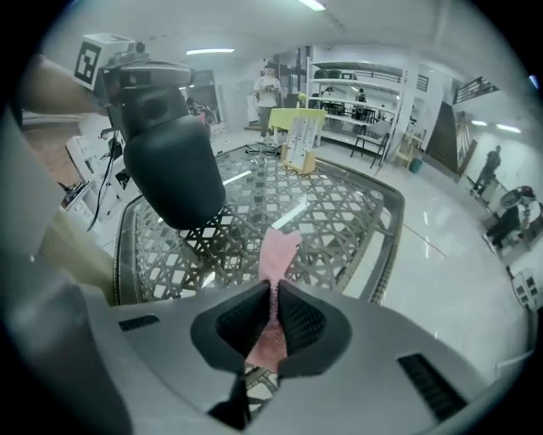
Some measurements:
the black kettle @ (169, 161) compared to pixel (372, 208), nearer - the black kettle @ (169, 161)
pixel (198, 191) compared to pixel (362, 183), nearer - pixel (198, 191)
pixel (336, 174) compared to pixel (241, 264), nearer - pixel (241, 264)
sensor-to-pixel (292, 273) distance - 0.165 meters
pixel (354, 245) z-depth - 0.186 meters
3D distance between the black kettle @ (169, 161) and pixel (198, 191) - 0.062 meters
